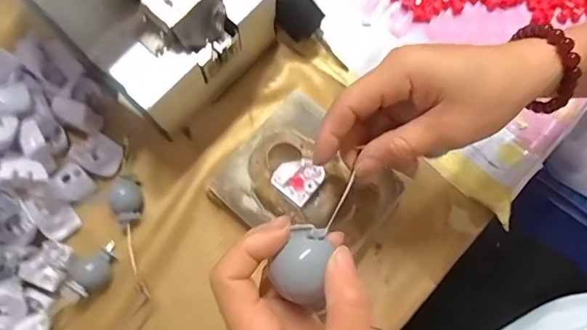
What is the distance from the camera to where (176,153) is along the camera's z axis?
1.137ft

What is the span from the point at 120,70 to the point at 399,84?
0.578ft

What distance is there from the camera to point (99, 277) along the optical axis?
1.021ft

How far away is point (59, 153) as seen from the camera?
0.341 metres

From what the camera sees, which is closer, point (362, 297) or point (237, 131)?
point (362, 297)

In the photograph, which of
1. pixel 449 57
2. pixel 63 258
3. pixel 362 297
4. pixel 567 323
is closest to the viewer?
pixel 362 297

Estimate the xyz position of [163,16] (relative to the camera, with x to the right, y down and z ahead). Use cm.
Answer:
(-8.0, -9.1, 26.6)

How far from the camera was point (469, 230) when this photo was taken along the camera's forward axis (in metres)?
0.342

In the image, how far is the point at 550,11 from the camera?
0.383 m

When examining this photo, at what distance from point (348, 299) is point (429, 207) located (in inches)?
6.97

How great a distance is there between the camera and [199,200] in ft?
1.119

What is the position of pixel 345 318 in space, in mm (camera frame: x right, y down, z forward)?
(23, 68, 191)

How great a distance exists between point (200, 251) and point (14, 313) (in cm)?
13.0

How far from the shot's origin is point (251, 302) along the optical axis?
0.198 metres

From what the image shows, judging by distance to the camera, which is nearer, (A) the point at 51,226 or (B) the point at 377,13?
(A) the point at 51,226

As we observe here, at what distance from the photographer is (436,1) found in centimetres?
37.9

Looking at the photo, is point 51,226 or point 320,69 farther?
point 320,69

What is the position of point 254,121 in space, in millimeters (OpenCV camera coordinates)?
(-32, -35, 353)

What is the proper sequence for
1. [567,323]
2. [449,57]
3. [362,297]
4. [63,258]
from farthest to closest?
[567,323] → [63,258] → [449,57] → [362,297]

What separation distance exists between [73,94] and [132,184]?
84 millimetres

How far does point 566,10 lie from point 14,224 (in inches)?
18.59

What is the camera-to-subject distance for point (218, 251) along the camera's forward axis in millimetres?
336

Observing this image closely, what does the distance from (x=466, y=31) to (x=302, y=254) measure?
0.275m
